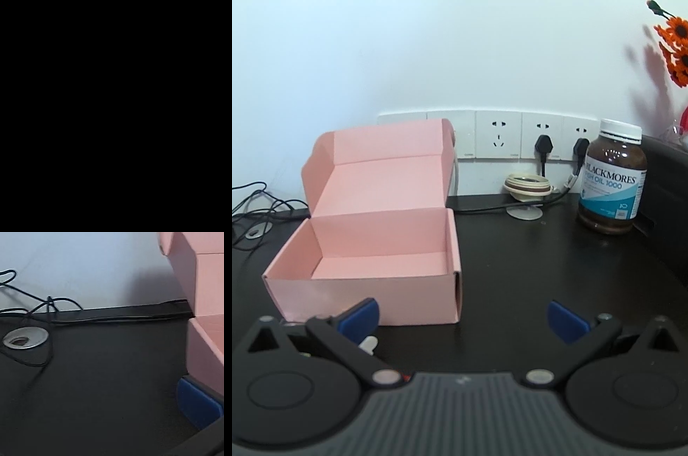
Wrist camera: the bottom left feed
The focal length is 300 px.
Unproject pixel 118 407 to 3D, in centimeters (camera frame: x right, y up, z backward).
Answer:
(0.6, -5.6, -25.8)

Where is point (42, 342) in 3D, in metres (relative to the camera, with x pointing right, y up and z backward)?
(-0.084, 0.001, -0.357)

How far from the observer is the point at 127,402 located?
0.264 meters

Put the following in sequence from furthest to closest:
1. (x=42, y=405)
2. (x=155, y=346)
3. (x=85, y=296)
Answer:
1. (x=85, y=296)
2. (x=155, y=346)
3. (x=42, y=405)

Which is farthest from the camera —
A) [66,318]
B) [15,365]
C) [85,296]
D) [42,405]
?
[85,296]

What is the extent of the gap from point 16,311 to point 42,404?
0.776 feet

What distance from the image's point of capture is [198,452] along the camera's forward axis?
0.225ft

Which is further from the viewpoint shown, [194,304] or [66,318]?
[66,318]

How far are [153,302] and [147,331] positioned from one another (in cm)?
11.0

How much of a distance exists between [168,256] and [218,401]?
25.0cm

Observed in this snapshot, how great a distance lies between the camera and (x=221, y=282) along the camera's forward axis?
0.304m

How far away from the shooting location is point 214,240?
34.0 cm

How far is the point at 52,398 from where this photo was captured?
271mm

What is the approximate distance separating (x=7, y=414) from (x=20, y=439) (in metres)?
0.035

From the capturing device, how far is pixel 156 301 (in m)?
0.476

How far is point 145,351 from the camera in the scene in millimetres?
339

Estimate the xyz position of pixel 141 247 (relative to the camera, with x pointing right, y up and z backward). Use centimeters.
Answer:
(4.6, 14.6, -43.7)

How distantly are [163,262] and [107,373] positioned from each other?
0.755 ft

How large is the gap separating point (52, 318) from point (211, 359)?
0.263 m

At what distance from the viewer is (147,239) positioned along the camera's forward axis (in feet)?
1.419

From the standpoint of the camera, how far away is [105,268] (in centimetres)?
44.6

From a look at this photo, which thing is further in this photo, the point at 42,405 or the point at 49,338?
the point at 49,338

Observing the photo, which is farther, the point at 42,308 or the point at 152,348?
the point at 42,308
